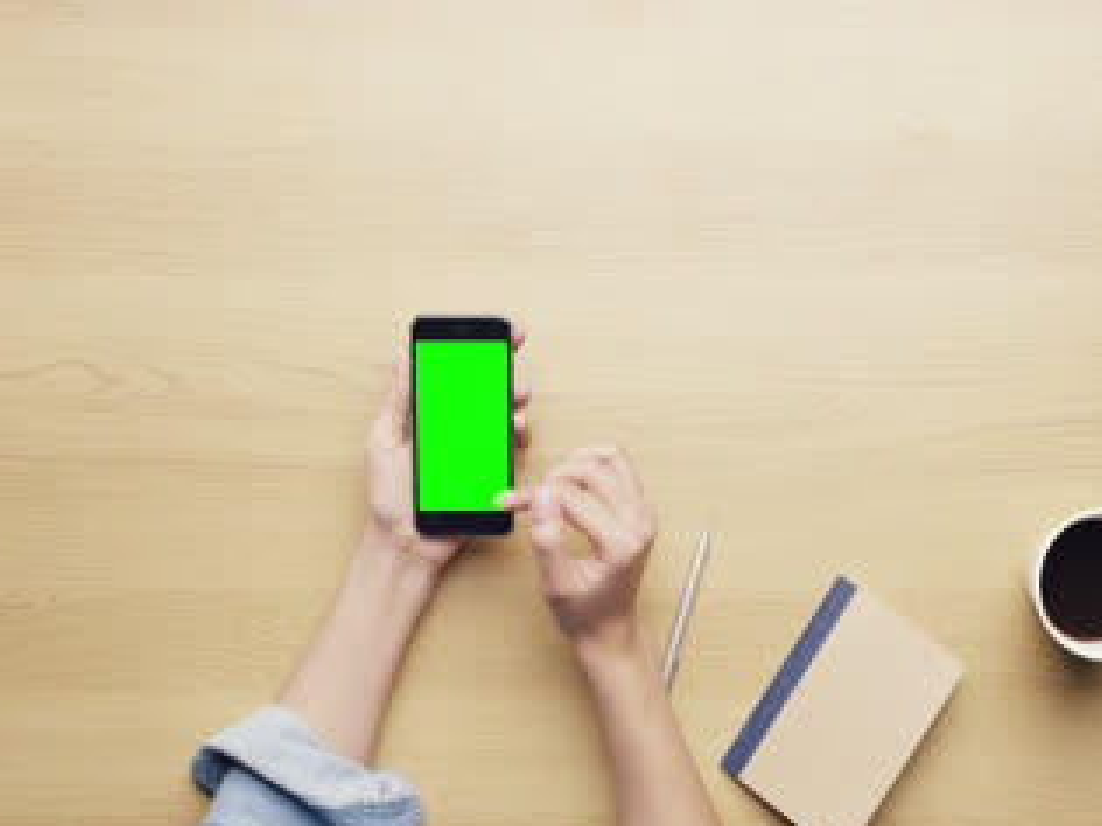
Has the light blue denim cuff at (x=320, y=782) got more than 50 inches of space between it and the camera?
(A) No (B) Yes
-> A
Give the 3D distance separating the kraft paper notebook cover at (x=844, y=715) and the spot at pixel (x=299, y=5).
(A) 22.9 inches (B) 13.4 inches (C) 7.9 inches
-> A
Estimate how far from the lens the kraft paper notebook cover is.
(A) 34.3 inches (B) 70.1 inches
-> A
